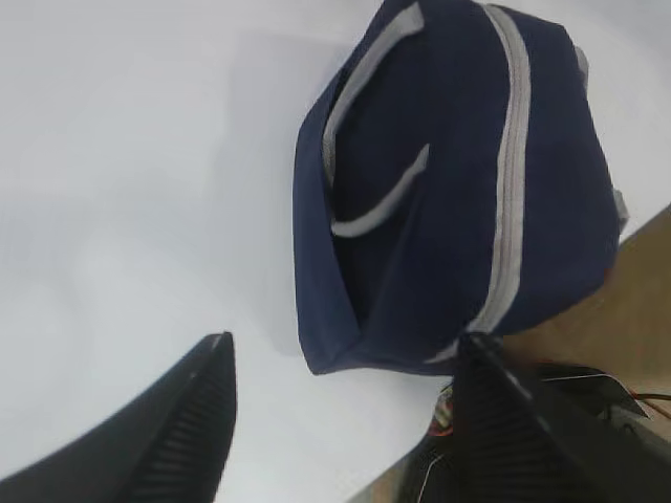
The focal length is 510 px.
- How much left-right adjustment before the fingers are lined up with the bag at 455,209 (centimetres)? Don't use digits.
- Six centimetres right
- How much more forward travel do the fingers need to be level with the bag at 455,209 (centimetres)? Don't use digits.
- Fifteen centimetres
